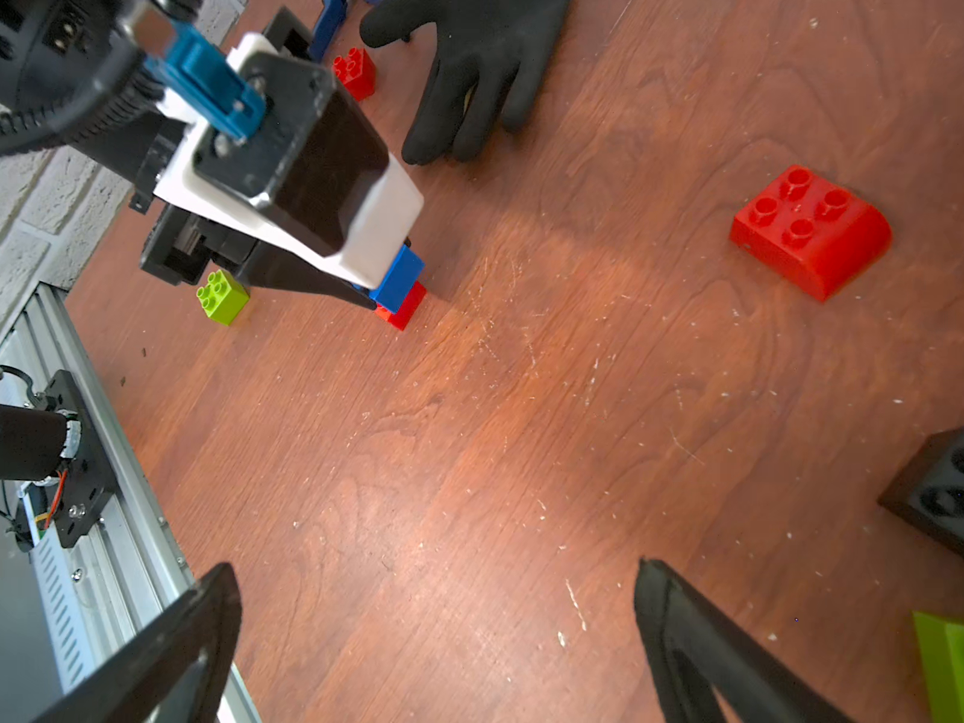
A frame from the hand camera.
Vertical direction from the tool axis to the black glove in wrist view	Up
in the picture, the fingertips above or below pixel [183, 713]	Above
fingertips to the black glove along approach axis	27.7cm
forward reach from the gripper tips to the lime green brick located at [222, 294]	26.4cm
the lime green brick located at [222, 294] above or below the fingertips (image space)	Above
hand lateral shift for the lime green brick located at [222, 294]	Left by 18.7cm
